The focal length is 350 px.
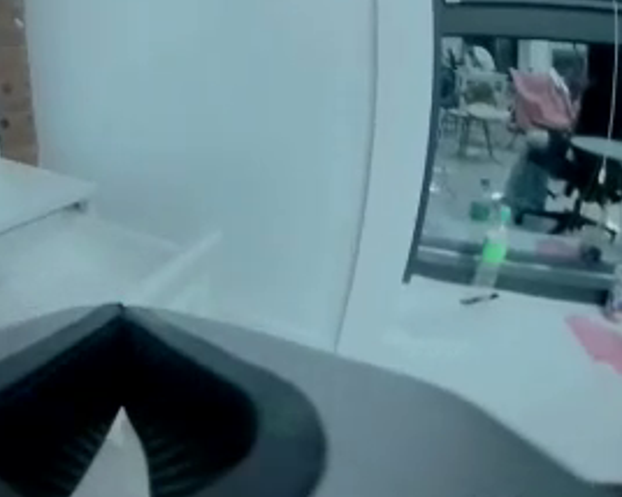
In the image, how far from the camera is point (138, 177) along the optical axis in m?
0.808

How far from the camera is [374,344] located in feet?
2.631

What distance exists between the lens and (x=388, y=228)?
68.7cm

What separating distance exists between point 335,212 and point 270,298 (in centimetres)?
26.5

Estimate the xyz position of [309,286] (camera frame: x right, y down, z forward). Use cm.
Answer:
(-0.1, 8.1, 81.3)

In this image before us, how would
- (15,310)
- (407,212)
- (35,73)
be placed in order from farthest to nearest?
(35,73), (407,212), (15,310)

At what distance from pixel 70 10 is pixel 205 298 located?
84.2 cm

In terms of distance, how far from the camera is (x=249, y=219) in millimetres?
774

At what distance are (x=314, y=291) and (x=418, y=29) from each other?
54.0 cm

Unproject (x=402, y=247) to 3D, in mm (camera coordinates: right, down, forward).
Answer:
(164, 1, 696)

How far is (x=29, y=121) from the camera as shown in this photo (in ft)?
2.683

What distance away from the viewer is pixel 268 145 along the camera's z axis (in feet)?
2.258

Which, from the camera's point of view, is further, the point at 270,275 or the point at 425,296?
the point at 425,296

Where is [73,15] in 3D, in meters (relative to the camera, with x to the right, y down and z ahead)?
(-0.581, -0.606, 0.630)

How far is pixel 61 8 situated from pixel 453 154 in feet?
3.892

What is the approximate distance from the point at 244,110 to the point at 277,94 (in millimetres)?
76

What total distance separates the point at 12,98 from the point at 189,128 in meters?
0.652

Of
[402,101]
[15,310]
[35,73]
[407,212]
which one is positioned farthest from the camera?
[35,73]

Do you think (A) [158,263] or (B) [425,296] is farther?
(B) [425,296]

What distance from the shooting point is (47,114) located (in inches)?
31.57

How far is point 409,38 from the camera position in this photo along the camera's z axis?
1.763 feet

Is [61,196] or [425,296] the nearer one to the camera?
[61,196]

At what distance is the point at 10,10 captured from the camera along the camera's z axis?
23.85 inches
